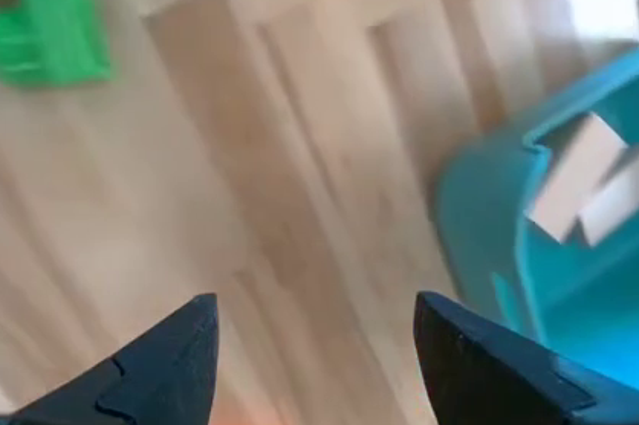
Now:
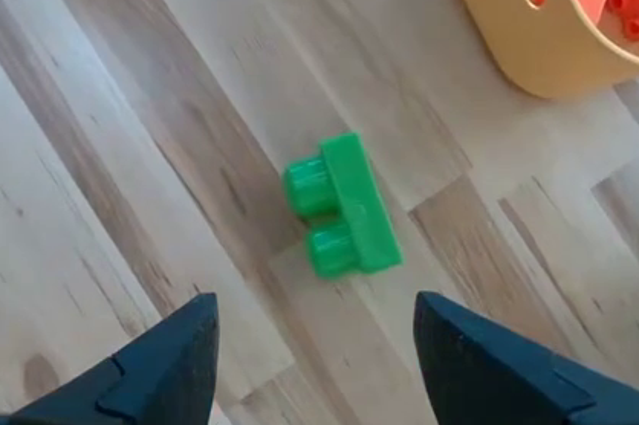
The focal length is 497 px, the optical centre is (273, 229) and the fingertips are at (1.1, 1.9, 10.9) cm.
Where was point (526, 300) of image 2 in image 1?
[273, 150]
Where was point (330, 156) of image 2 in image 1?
out of view
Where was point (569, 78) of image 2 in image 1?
out of view
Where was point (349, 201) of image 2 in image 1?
out of view
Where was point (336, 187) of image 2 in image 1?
out of view
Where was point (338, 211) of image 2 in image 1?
out of view
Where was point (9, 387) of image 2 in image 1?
out of view
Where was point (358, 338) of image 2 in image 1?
[64, 165]
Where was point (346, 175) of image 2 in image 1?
out of view
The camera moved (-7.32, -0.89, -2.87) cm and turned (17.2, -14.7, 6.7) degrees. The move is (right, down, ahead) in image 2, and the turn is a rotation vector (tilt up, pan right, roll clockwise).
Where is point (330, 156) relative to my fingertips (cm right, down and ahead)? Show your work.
Same point in image 1: out of view, so can't triangulate
Depth ~ 22.6 cm
Right of the camera = (x - centre x) * depth / focal length = (330 - 273) * 22.6 / 497 = 2.6 cm
Down from the camera = (y - centre y) * depth / focal length = (156 - 229) * 22.6 / 497 = -3.3 cm
Offset = (right, down, depth) - fingertips = (2.6, -3.3, 22.6) - (1.1, 1.9, 10.9) = (1.5, -5.2, 11.7) cm
Would closing now pinch that exact spot? no
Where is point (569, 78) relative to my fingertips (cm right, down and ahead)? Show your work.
Same point in image 1: out of view, so can't triangulate
Depth ~ 22.7 cm
Right of the camera = (x - centre x) * depth / focal length = (569 - 273) * 22.7 / 497 = 13.5 cm
Down from the camera = (y - centre y) * depth / focal length = (78 - 229) * 22.7 / 497 = -6.9 cm
Offset = (right, down, depth) - fingertips = (13.5, -6.9, 22.7) - (1.1, 1.9, 10.9) = (12.4, -8.8, 11.8) cm
Would closing now pinch that exact spot? no
